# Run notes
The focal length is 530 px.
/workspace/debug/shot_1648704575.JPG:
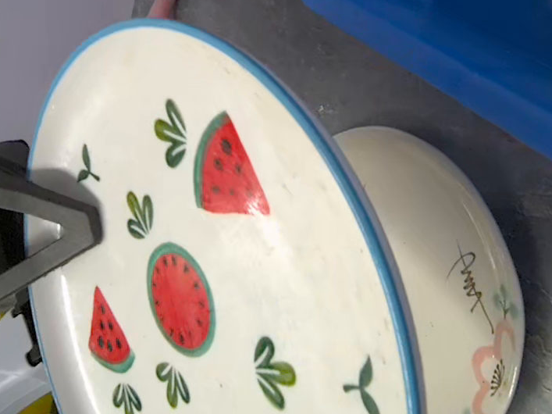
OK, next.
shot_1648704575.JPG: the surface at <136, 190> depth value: 0.21 metres.
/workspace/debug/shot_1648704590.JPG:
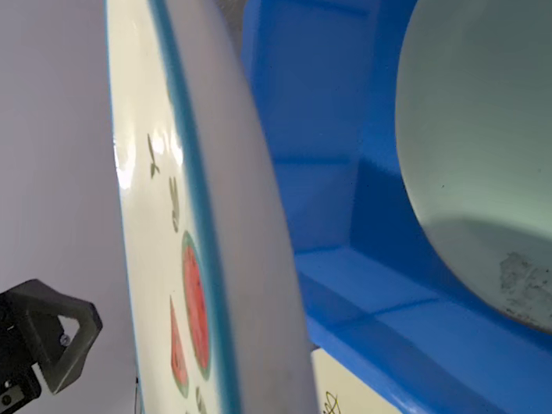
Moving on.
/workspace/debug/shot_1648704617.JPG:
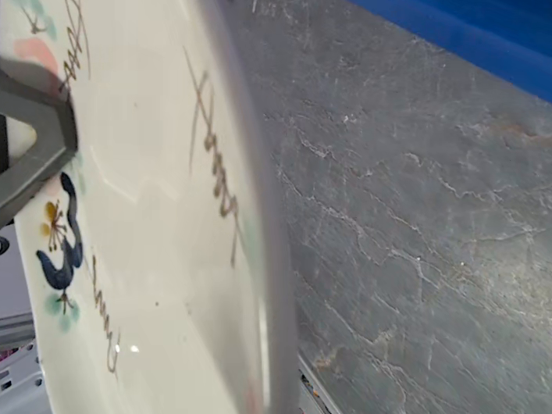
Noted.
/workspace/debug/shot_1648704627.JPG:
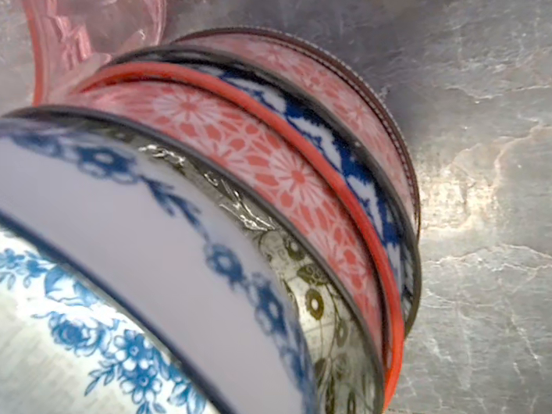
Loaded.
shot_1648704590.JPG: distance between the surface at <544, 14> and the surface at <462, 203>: 0.10 metres.
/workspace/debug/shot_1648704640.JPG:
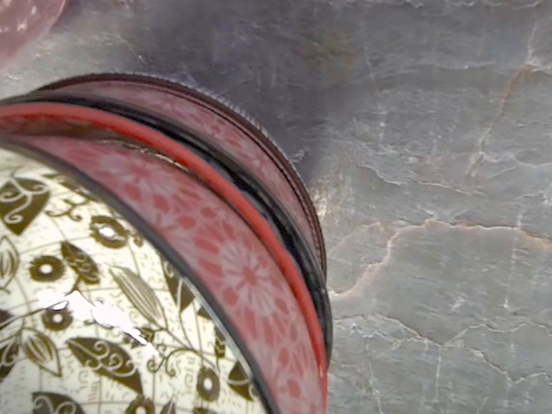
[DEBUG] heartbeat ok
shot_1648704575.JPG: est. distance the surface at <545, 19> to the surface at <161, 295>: 0.22 metres.
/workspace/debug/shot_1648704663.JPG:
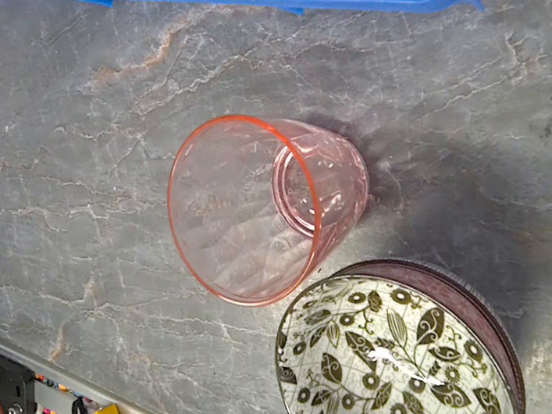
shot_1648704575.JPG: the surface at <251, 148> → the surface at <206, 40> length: 0.03 metres.
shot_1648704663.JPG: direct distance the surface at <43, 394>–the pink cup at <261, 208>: 0.32 metres.
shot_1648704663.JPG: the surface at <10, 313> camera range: 0.51 metres.
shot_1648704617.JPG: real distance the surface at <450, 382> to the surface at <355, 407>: 0.10 metres.
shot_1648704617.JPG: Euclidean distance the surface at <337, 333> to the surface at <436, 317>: 0.10 metres.
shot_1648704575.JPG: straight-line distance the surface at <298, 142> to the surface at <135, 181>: 0.09 metres.
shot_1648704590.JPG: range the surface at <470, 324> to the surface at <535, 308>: 0.04 metres.
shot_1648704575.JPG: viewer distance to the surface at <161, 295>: 0.21 metres.
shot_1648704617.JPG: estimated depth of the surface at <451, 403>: 0.33 metres.
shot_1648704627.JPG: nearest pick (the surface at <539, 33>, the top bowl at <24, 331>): The top bowl at <24, 331>.
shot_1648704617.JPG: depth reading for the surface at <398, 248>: 0.36 metres.
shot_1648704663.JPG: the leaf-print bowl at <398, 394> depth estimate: 0.28 metres.
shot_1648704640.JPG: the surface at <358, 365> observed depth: 0.24 metres.
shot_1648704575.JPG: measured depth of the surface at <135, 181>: 0.21 metres.
